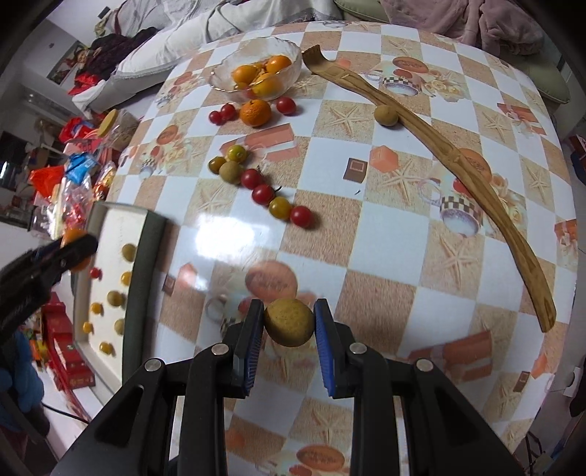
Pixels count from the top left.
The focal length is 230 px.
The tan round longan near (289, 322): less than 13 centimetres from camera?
Yes.
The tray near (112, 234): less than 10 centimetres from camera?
No.
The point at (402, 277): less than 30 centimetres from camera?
Yes.
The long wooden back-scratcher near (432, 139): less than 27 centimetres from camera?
Yes.
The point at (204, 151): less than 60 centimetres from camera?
Yes.
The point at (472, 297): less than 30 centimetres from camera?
Yes.
